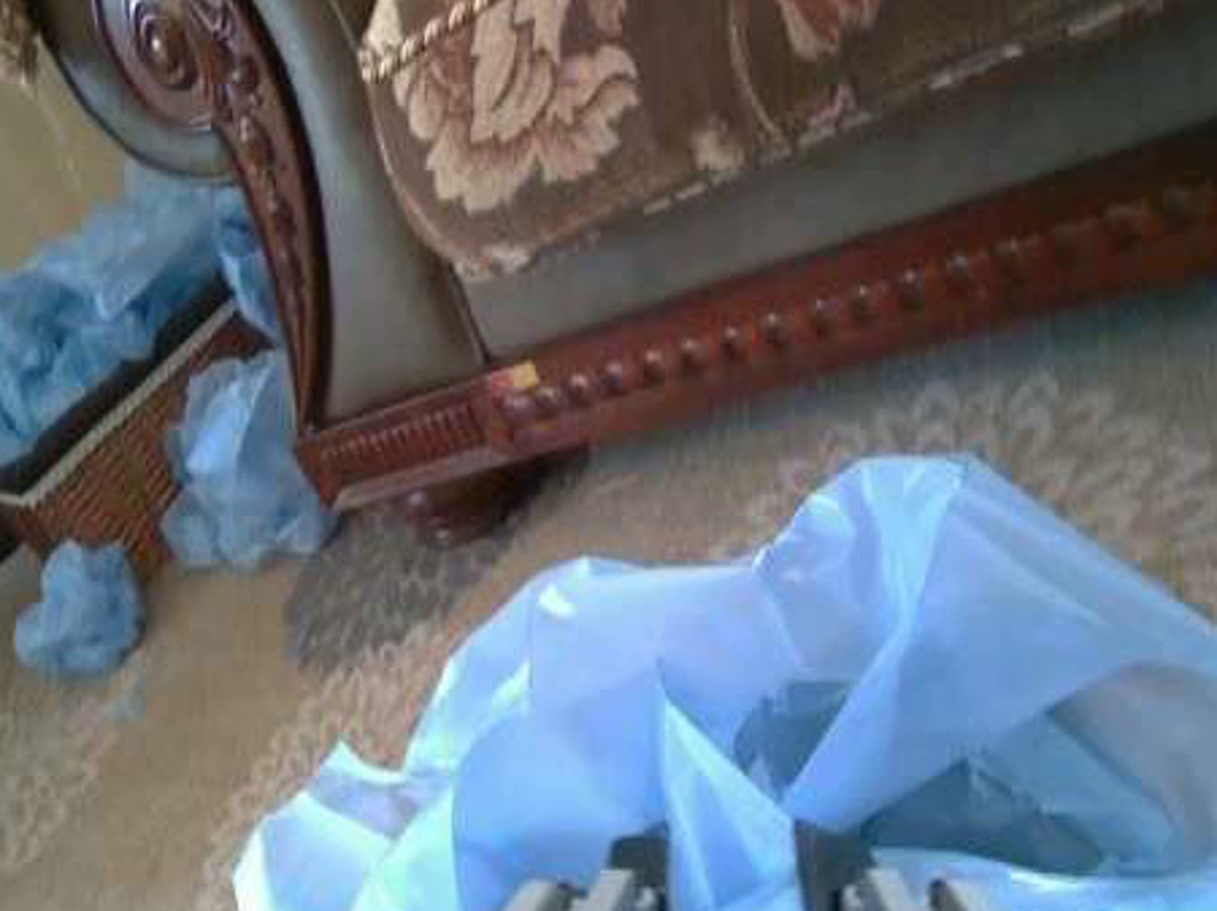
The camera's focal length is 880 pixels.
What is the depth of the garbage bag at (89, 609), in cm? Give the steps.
Real size ≈ 14.7 cm
Edge pixels: (28, 609), (141, 609)
Size in pixels = 141 - 28 = 113 px
Depth = focal length · real size / size in pixels = 880 · 14.7 / 113 = 114.5 cm
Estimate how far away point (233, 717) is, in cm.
101.5
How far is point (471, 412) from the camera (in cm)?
89.3
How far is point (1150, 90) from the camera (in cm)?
62.0
